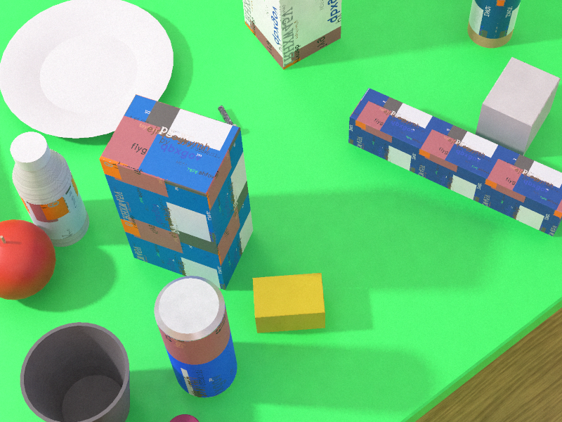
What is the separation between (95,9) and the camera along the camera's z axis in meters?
1.07

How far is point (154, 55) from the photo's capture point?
1041 millimetres

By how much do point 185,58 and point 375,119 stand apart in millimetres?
221

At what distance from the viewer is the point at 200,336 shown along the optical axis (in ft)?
2.50

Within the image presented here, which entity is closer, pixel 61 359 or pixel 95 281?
pixel 61 359

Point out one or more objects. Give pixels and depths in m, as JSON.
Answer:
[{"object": "bottle", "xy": [48, 190], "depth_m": 0.870}, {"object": "cup", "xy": [77, 375], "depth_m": 0.878}]

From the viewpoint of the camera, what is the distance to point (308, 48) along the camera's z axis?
3.401 feet

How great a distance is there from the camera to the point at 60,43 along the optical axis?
41.83 inches

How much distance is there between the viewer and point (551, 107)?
1007mm

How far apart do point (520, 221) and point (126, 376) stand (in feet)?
1.27

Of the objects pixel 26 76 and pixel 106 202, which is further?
pixel 26 76

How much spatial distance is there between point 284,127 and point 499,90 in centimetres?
20.7

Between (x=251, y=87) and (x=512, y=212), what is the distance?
0.28 meters

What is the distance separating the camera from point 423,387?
0.87 meters

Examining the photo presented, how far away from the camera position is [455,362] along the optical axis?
2.898ft

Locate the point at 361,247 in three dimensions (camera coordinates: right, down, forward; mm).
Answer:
(73, 33, 940)

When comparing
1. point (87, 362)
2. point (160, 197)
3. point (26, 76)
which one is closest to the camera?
point (160, 197)

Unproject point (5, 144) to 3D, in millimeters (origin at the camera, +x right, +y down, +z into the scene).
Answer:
(-268, -65, 1009)
